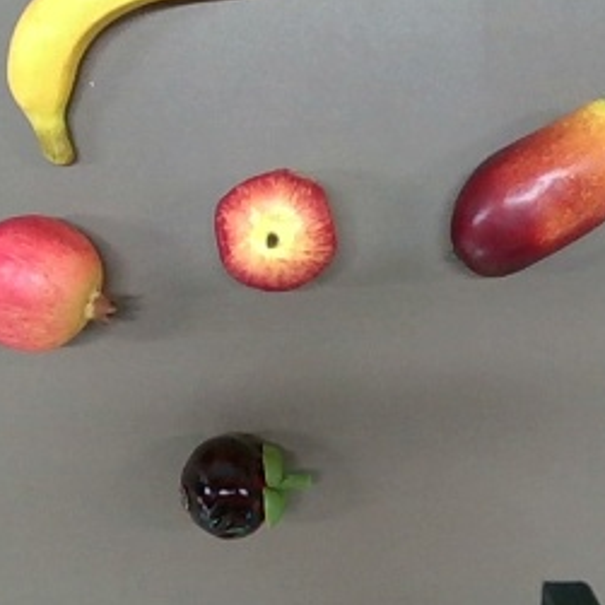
Width of the apple at x=278, y=242 please. No need to be exact. Tell me briefly.
It's about 6cm across.
